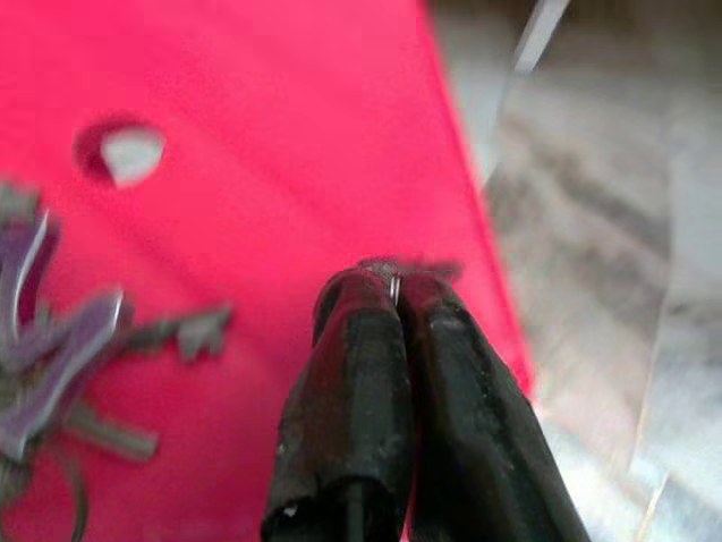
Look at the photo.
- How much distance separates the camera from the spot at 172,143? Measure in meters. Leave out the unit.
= 0.154
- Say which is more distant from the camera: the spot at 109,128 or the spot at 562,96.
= spot at 562,96
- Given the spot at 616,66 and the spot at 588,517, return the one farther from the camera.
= spot at 616,66
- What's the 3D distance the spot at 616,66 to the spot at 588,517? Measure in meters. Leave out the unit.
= 0.811
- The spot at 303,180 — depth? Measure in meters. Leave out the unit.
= 0.147
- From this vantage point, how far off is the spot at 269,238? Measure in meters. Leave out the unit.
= 0.132
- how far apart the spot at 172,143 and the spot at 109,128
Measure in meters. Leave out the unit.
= 0.022
